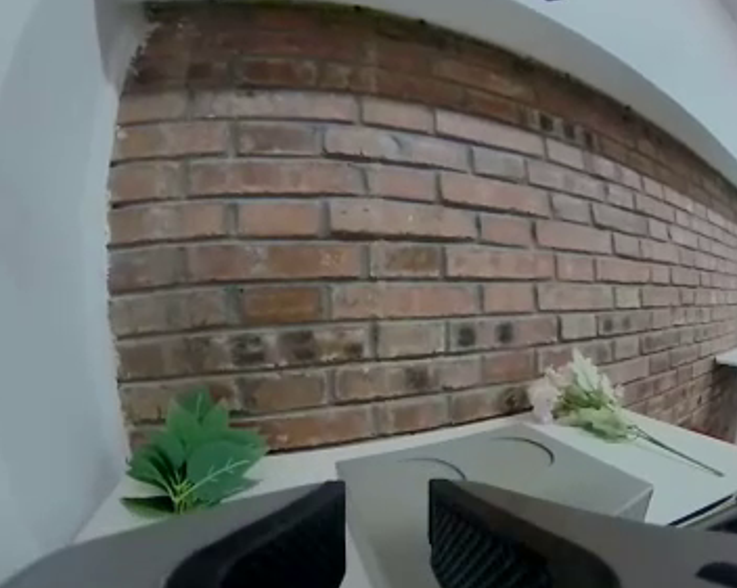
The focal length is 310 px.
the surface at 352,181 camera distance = 448 millimeters
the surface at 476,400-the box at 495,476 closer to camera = the box at 495,476
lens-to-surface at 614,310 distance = 587 millimeters
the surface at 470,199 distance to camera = 497 millimeters
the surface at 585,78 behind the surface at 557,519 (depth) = 471 millimeters
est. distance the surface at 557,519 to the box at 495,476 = 227 millimeters
